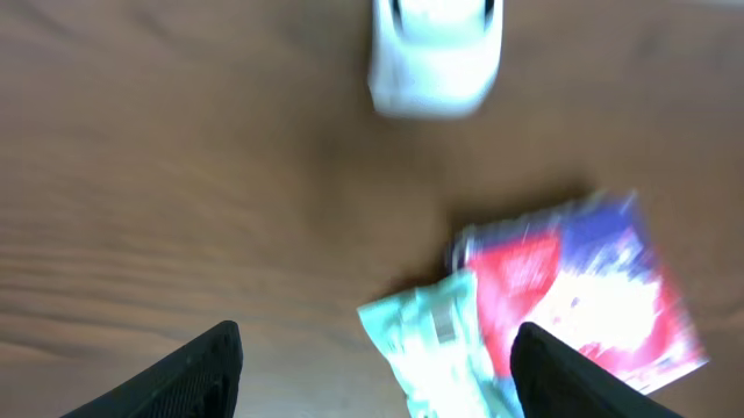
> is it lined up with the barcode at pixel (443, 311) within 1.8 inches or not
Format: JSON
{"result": false}
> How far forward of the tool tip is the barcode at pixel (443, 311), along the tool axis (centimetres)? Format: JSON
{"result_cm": 11.0}
